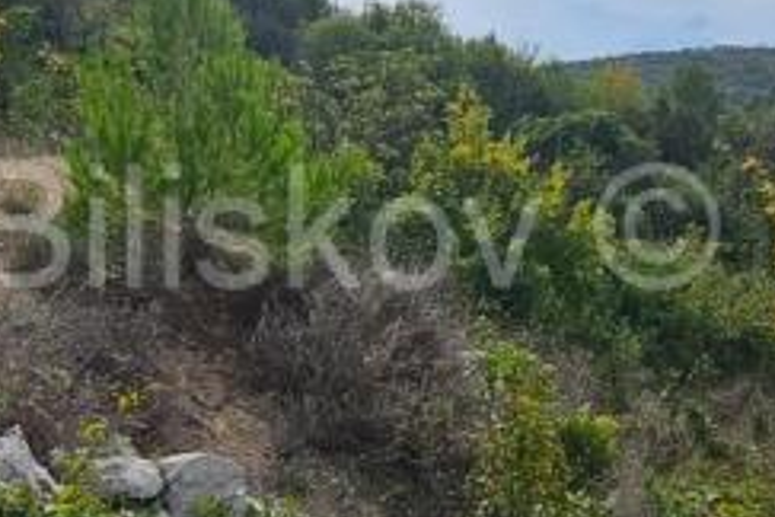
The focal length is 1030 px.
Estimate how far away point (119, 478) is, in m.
3.282
